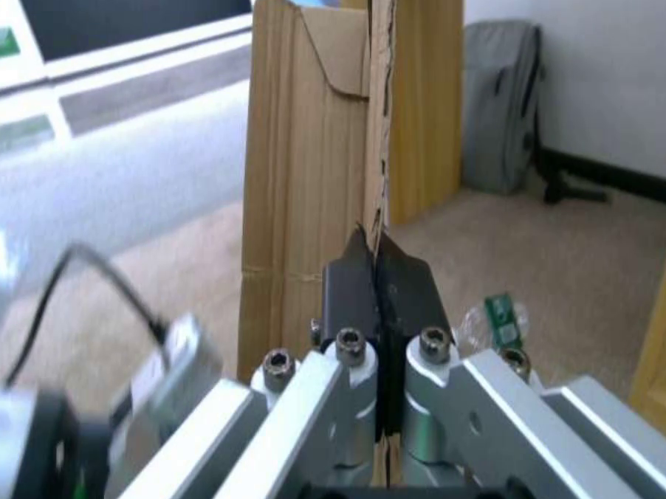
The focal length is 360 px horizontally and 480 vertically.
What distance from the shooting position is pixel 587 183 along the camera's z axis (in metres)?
1.047

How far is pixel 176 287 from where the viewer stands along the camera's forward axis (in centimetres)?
104.6

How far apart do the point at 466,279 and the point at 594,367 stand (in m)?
0.289

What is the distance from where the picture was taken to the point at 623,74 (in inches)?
35.99

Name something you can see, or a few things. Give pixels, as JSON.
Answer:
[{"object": "cardboard", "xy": [306, 179]}]

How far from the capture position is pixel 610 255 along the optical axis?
31.98 inches

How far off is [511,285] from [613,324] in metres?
0.193

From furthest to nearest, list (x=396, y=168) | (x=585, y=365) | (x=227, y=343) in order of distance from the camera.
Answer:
(x=396, y=168)
(x=227, y=343)
(x=585, y=365)

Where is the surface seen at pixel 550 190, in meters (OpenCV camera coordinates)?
(0.624, -0.128, 1.008)

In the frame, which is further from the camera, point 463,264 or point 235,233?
point 235,233

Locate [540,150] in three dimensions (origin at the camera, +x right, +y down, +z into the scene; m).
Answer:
(0.659, -0.235, 1.116)

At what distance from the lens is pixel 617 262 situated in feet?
2.588

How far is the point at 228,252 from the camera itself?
113.7 centimetres

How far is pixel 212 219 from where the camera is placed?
1.342 m

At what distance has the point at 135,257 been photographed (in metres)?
1.223

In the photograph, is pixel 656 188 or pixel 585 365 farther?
pixel 656 188

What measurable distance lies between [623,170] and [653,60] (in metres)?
0.219

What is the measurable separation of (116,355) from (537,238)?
42.53 inches
